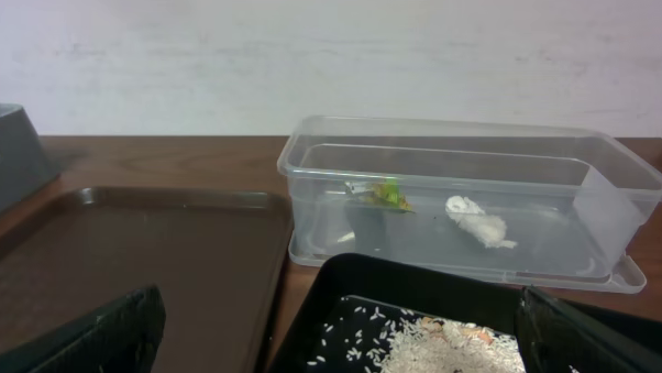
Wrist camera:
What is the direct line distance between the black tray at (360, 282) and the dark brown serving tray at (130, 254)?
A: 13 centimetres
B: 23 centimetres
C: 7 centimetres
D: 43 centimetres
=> B: 23 centimetres
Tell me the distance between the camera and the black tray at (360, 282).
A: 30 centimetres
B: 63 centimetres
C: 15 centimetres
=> A: 30 centimetres
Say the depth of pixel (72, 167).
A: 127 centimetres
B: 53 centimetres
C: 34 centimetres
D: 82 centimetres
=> B: 53 centimetres
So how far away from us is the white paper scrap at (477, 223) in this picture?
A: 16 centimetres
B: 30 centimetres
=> B: 30 centimetres
